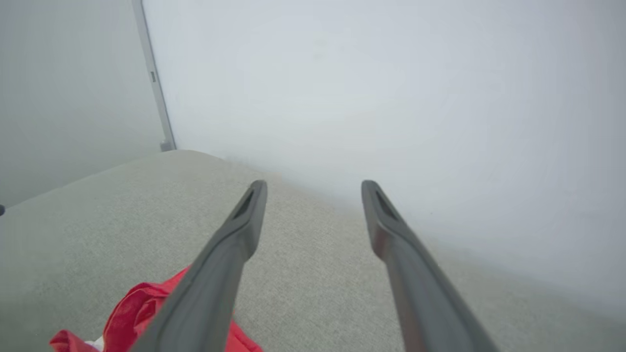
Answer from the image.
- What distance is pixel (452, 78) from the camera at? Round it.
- 0.40 meters.
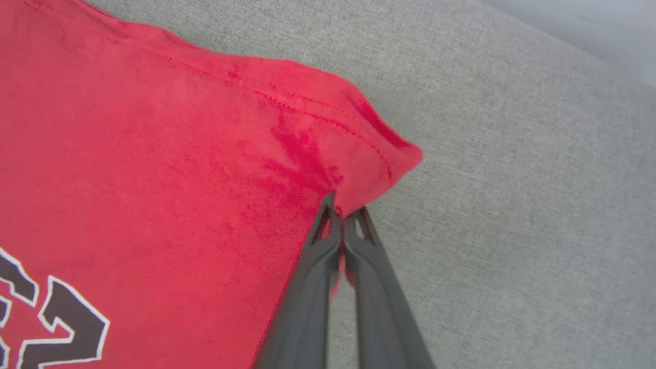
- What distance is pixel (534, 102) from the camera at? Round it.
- 0.17 meters.
